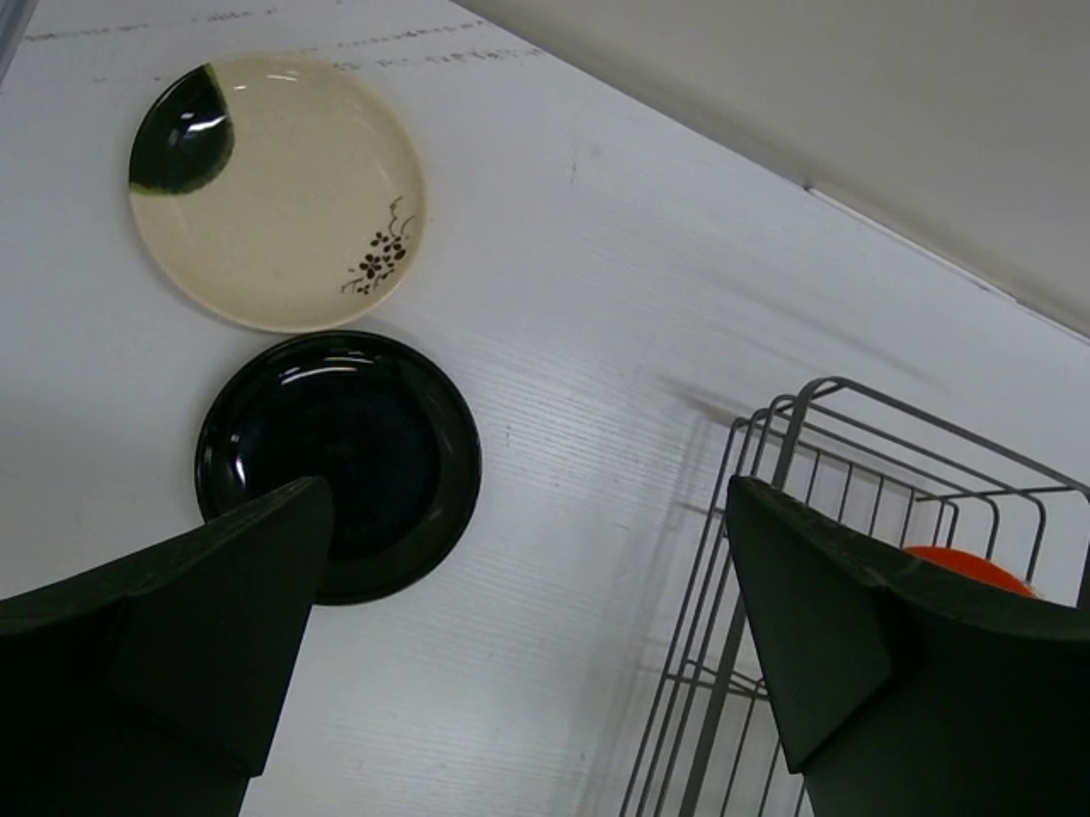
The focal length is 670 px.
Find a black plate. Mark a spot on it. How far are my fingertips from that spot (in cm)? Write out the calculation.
Where the fingertips would meet: at (523, 490), depth ≈ 14.9 cm
Black plate: at (346, 407), depth ≈ 37.0 cm
Ahead = object depth − fingertip depth = 37.0 − 14.9 = 22.1 cm
Right of the fingertips ≈ -10.7 cm
Down from the fingertips ≈ -2.2 cm
Distance = √(ahead² + right² + down²) = √(22.1² + (-10.7)² + (-2.2)²) = 24.7 cm
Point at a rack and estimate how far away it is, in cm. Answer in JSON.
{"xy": [883, 467], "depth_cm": 50.4}
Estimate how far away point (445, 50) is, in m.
0.402
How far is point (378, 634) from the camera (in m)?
0.381
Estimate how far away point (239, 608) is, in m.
0.108
